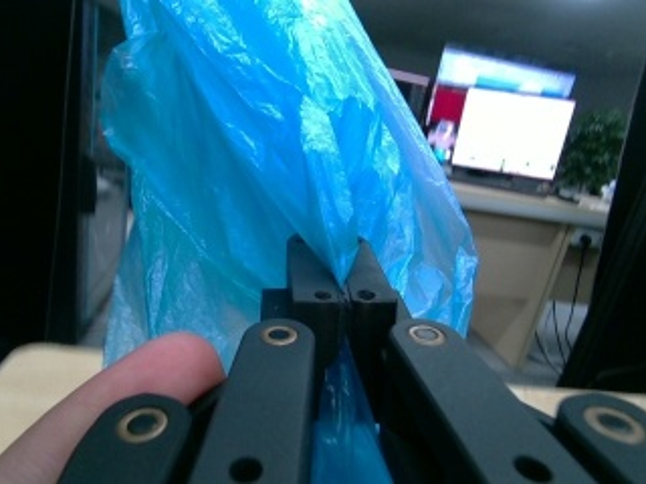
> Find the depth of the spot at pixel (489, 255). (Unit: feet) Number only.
6.0
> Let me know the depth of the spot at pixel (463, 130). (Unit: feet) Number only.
6.8
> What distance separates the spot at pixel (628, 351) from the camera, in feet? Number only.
4.6
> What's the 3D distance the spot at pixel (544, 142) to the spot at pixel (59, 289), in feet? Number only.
6.7
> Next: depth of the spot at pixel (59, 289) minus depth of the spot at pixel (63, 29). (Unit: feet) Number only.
0.8
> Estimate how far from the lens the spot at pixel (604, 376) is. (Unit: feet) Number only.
4.8
